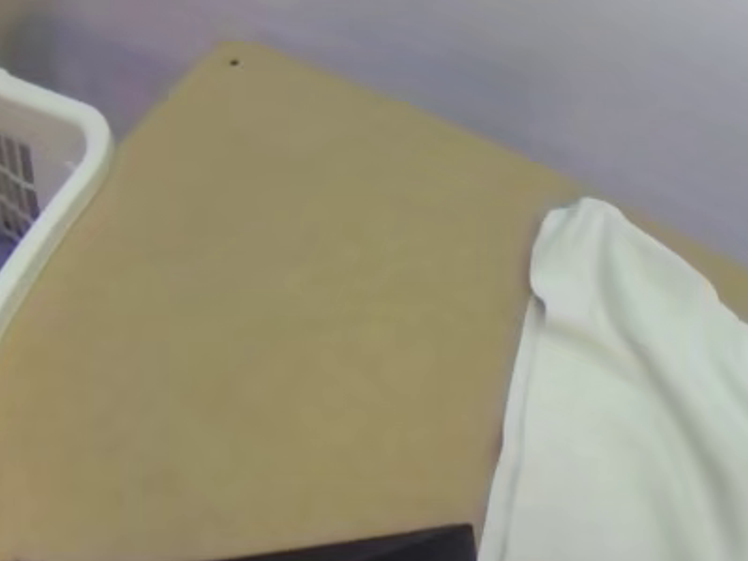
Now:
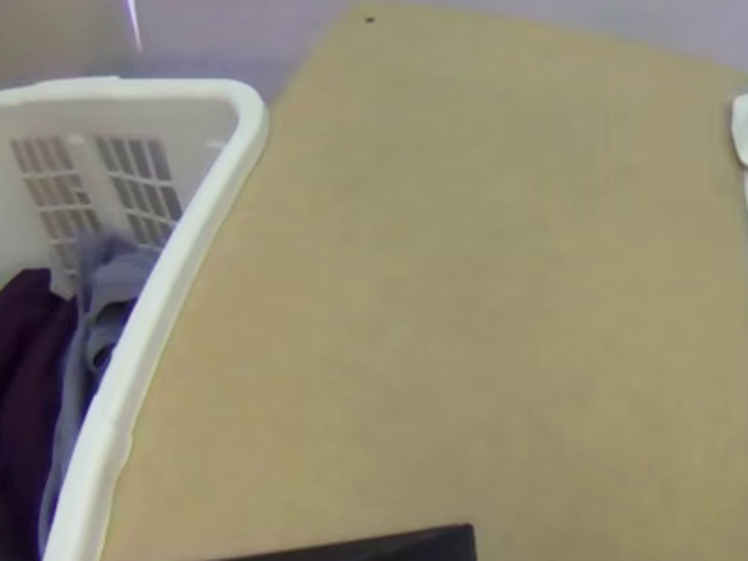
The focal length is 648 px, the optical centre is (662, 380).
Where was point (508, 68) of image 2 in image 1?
[337, 145]
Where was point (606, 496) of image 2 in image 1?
out of view
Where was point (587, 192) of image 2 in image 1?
[365, 296]
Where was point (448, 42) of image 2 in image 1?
[293, 104]
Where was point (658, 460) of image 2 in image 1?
out of view
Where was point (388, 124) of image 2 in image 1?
[209, 188]
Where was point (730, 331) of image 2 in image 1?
[461, 464]
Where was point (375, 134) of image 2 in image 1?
[194, 196]
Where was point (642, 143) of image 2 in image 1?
[436, 250]
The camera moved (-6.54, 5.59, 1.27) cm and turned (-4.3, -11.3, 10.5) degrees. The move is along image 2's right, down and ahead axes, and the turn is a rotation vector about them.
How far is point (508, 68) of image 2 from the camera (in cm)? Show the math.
In image 1: (337, 145)
Lens distortion: too large to triangulate
Depth by eye: about 38.1 cm
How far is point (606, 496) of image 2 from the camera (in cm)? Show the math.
In image 1: out of view, so can't triangulate
Depth by eye: about 26.8 cm
